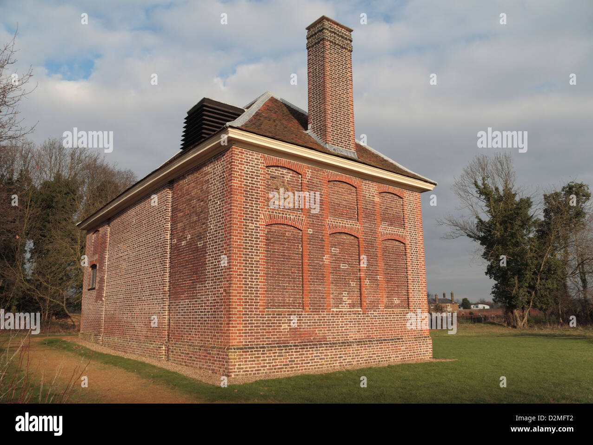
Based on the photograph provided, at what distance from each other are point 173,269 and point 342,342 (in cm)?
564

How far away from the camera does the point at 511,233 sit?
114 feet

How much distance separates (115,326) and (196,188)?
8105 mm

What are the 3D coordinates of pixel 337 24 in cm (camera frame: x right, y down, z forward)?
(145, -693, 1413)

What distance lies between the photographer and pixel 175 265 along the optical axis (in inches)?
493

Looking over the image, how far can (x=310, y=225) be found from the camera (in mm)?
11776

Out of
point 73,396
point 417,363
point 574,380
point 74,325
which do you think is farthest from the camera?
point 74,325

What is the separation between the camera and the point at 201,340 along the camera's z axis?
10.7m

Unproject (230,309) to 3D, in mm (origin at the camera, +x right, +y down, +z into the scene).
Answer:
(-1599, 2110, 9734)

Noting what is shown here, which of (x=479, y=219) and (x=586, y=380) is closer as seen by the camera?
(x=586, y=380)

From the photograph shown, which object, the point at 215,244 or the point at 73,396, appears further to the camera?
the point at 215,244

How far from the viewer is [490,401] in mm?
7609

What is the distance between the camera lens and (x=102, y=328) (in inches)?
700

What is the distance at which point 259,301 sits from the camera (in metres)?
10.3

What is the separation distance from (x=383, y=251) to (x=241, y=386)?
710 cm

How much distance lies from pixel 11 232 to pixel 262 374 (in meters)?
24.9

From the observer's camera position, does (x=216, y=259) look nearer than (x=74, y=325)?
Yes

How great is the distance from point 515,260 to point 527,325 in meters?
5.88

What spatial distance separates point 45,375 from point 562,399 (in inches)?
461

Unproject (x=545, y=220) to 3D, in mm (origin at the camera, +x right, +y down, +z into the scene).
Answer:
(21822, -186, 35428)

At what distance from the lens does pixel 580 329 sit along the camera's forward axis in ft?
103

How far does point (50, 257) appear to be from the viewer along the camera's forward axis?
28908mm

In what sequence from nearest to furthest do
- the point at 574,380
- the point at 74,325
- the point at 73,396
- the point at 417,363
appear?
the point at 73,396 → the point at 574,380 → the point at 417,363 → the point at 74,325
